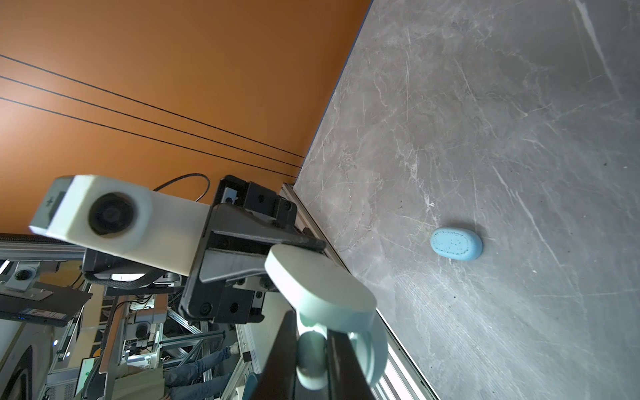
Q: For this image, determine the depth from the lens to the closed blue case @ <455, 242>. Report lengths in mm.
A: Approx. 294 mm.
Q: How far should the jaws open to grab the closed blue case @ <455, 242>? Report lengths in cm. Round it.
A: Approx. 4 cm.
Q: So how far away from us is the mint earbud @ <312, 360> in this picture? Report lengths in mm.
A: Approx. 78 mm.
